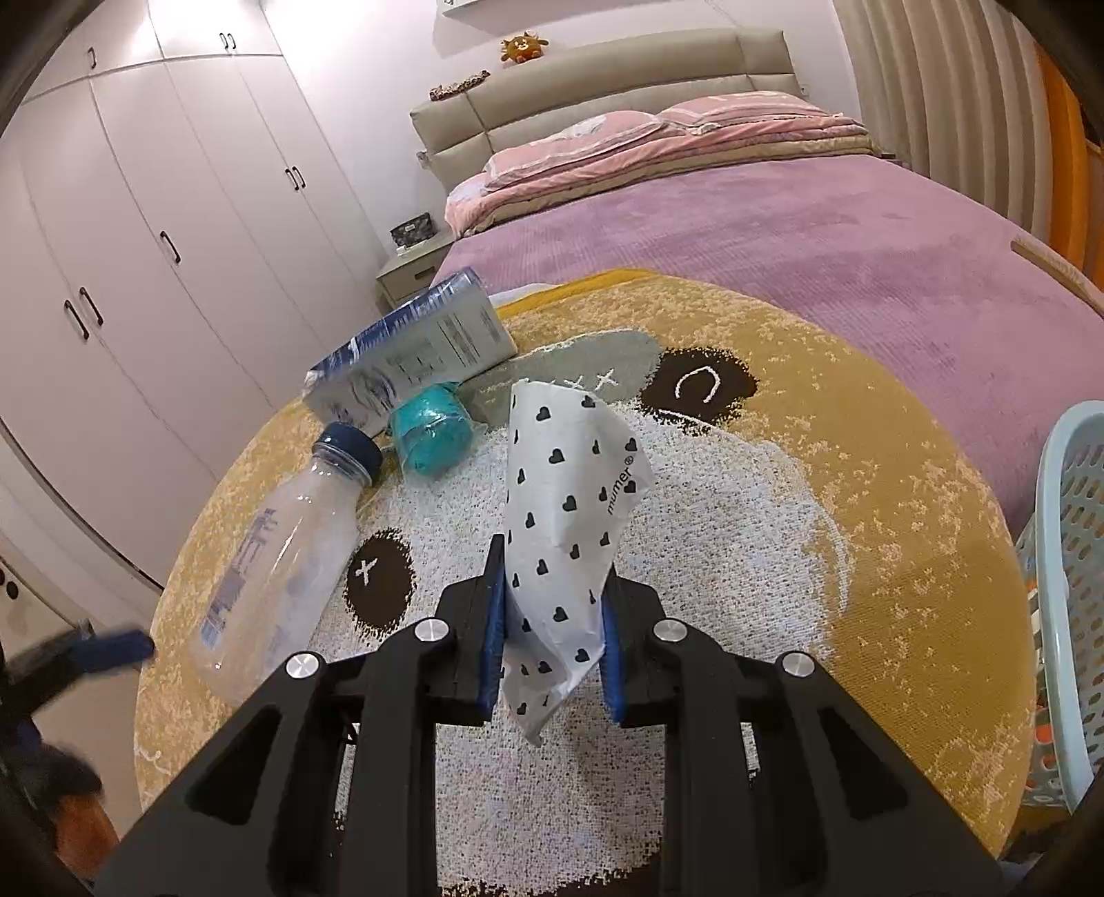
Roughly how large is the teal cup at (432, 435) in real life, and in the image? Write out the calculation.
Real size ≈ 4.4 cm
Edges: (414, 396), (448, 470)
Apparent size = √((448 − 414)² + (470 − 396)²) = 81 px
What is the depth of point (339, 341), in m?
1.634
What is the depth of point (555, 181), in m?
1.234
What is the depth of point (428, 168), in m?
1.827
